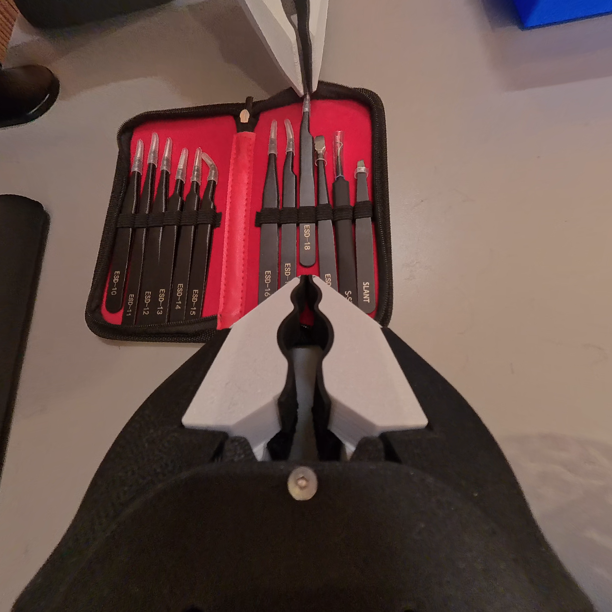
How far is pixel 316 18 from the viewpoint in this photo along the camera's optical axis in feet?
0.464

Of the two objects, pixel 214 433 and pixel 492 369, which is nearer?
pixel 214 433

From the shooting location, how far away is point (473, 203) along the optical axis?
160mm

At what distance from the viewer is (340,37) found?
0.673 ft

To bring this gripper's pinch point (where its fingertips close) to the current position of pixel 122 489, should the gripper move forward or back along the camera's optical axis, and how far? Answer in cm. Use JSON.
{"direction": "back", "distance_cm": 10.1}

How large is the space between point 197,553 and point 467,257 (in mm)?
172

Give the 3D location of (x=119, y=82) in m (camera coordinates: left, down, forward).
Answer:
(0.159, -0.191, 0.219)

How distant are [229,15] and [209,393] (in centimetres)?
32.2

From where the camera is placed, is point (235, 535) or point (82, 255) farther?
point (82, 255)

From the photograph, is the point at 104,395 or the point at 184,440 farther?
the point at 104,395

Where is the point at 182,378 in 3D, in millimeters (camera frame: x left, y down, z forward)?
(36, 21, 75)

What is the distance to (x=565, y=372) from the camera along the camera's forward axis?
132 millimetres

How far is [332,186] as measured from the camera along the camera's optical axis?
16.4 cm

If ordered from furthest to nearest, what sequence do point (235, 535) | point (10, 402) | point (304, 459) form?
point (10, 402) > point (304, 459) > point (235, 535)

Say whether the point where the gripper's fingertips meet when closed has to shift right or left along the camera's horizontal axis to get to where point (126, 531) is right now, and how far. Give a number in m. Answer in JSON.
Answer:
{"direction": "left", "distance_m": 0.031}

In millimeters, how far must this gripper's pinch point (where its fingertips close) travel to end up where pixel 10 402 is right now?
197

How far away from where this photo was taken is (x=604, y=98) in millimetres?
167

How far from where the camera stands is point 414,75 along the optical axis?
188mm

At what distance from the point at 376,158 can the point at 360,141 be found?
0.063 feet

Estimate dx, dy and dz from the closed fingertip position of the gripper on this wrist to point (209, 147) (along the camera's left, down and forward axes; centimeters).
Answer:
(6.9, -9.8, 3.1)

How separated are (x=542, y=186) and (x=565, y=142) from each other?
1.43 inches

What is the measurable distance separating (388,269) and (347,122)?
0.106 meters

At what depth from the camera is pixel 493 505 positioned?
0.164 feet

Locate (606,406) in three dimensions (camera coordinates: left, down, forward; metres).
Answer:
(-0.148, 0.049, 0.126)

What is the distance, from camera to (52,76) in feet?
0.725

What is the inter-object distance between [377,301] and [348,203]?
6.3 centimetres

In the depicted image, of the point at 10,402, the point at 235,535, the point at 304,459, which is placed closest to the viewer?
the point at 235,535
